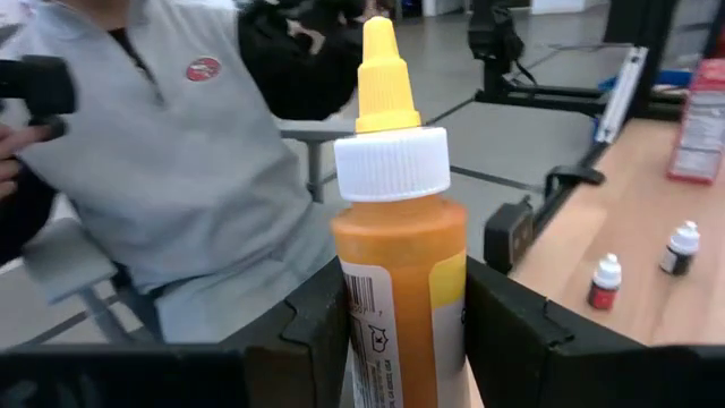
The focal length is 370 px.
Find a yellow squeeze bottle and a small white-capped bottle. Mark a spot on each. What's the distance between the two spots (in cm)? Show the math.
Yellow squeeze bottle: pixel (399, 231), depth ≈ 7.8 cm
Small white-capped bottle: pixel (683, 245), depth ≈ 29.8 cm
Difference across the image ≈ 25.8 cm
Depth difference = 29.8 − 7.8 = 22.0 cm
Straight-line distance = √(difference across the image² + depth difference²) = √(25.8² + 22.0²) = 33.9 cm
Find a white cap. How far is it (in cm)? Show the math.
Pixel: (393, 168)
Opposite edges: (338, 172), (448, 159)
Size in the image = √((448 − 338)² + (172 − 159)²) = 111 px
Actual size ≈ 2.5 cm
Depth = focal length × actual size ÷ size in the image = 370 × 2.5 ÷ 111 = 8.3 cm
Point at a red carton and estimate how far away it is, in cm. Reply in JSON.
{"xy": [696, 159], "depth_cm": 40.4}
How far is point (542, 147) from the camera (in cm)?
235.5
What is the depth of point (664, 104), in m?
0.575
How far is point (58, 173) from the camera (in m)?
0.494
